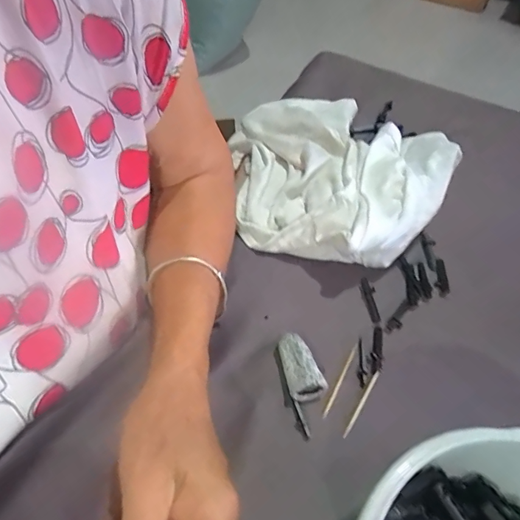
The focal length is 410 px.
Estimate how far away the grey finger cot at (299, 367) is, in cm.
29.1
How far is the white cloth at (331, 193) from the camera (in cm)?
39.4
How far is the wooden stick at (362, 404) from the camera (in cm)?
28.7
